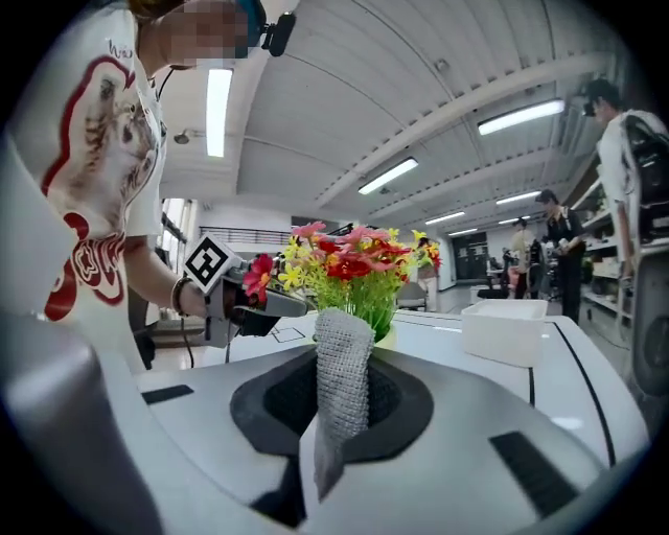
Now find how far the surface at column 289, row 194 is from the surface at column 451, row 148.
The distance is about 352.1cm.
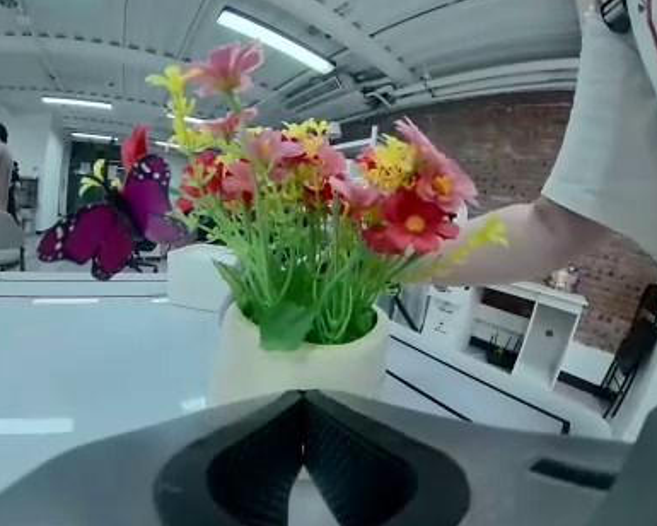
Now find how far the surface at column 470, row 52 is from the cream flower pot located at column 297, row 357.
The distance is about 341.8cm.
